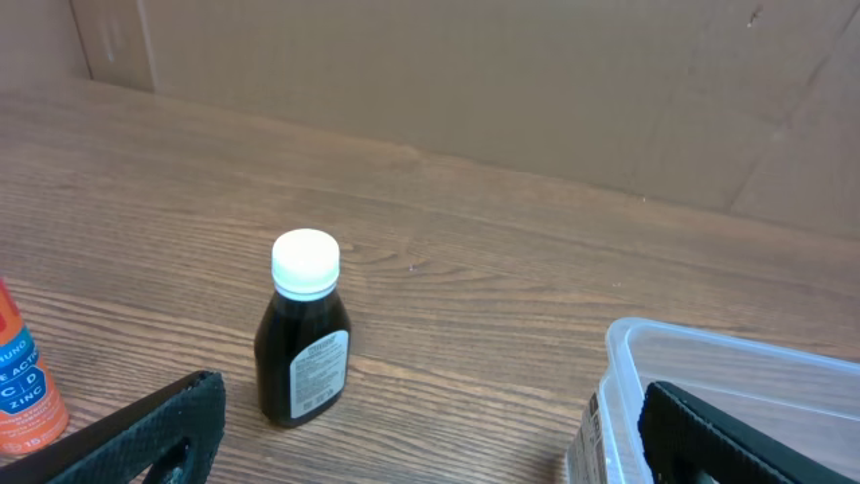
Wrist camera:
Q1. how far to strafe and how far to raise or lower to aim at the orange tube
a) 18.3cm left and 8.7cm up b) 18.3cm left and 8.7cm down c) 18.3cm right and 8.7cm down d) 18.3cm right and 8.7cm up
A1. b

Q2. to reach the dark bottle do the jaws go right?
a) No b) Yes
A2. a

Q3. The white cap: nearer than 10cm to the end effector's fingertips?
a) No b) Yes
A3. a

Q4. Sideways distance, fingertips to the container near (784, 389)?
a) 17.9cm right b) 17.9cm left
A4. a

Q5. How far ahead of the fingertips is the container near (784, 389), measured along the gripper's pointing direction?
a) 39.9cm b) 9.4cm c) 24.6cm d) 15.2cm
A5. b

Q6. depth from camera for the orange tube
a) 113.4cm b) 63.6cm c) 20.0cm d) 35.6cm
A6. c

